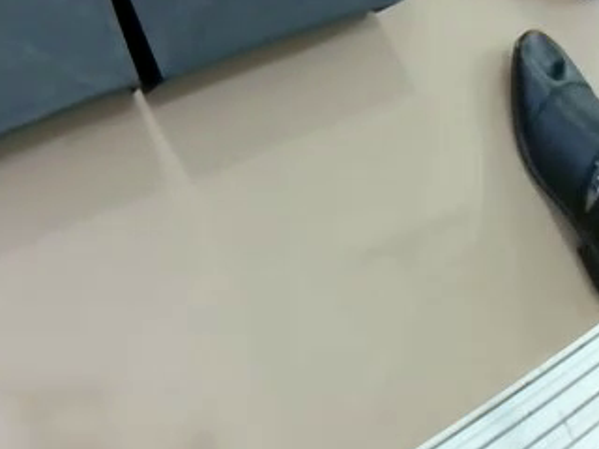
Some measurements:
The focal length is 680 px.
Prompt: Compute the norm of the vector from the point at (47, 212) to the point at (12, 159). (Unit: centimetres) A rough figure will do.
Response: It comes to 5 centimetres.

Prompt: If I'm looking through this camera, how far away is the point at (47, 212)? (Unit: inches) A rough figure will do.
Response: Looks like 19 inches.

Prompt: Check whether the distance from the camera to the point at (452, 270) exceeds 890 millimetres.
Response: no

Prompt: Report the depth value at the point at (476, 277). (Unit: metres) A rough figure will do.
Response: Roughly 0.56 metres from the viewpoint.

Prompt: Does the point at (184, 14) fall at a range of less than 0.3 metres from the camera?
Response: no

